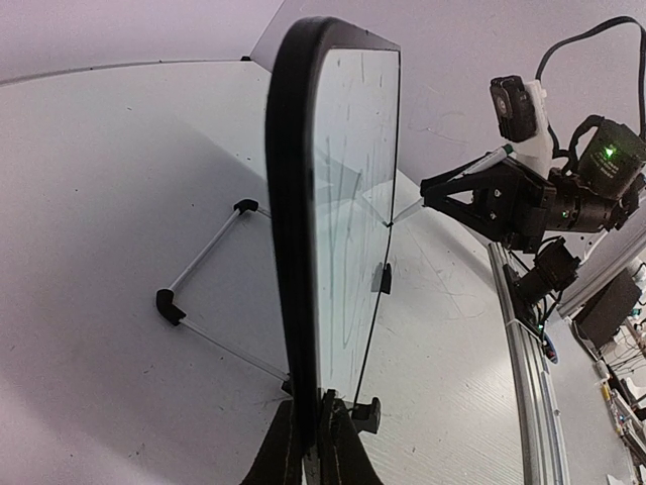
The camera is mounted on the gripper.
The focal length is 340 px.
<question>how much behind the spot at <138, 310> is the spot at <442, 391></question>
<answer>Taking the spot at <138, 310> as the reference, the spot at <442, 391> is farther away by 4.3 inches.</answer>
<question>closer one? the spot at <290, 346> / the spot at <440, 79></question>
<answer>Depth-wise, of the spot at <290, 346> and the spot at <440, 79>, the nearer is the spot at <290, 346>.</answer>
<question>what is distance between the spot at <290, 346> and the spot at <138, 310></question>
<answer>The spot at <138, 310> lies at a distance from the spot at <290, 346> of about 6.8 inches.</answer>
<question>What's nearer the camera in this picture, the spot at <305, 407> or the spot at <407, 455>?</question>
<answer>In the comparison between the spot at <305, 407> and the spot at <407, 455>, the closer to the camera is the spot at <305, 407>.</answer>
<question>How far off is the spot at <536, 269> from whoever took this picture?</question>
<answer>The photo places the spot at <536, 269> at a depth of 22.7 inches.</answer>
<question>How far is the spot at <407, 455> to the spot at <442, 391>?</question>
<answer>In the real scene, the spot at <407, 455> and the spot at <442, 391> are separated by 3.8 inches, point to point.</answer>
